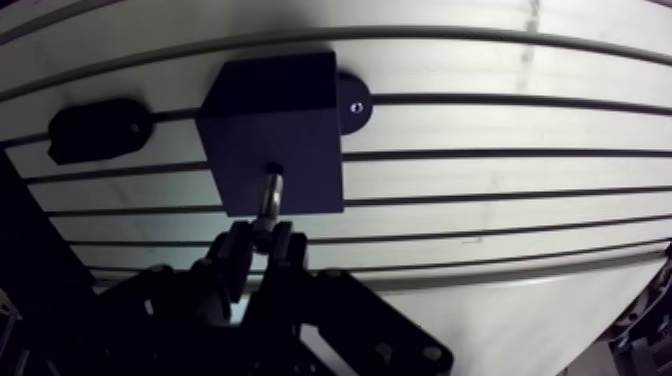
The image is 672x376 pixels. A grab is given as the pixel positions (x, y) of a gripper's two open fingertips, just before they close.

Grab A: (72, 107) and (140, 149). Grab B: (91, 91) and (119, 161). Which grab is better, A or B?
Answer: B

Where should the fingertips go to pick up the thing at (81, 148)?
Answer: [[78, 88], [114, 166]]

